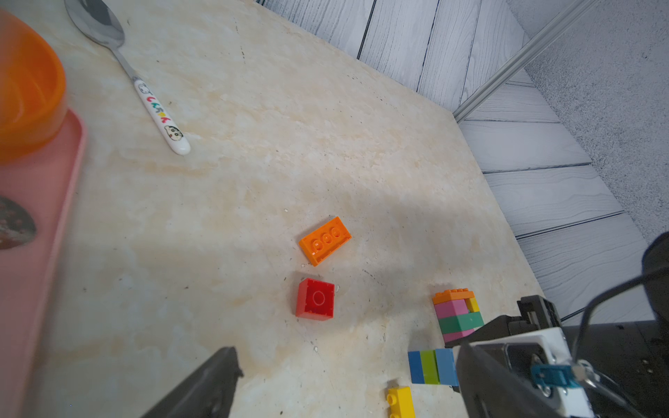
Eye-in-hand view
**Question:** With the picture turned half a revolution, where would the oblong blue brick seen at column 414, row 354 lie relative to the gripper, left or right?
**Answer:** left

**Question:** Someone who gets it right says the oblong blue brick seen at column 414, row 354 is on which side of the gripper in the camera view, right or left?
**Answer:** right

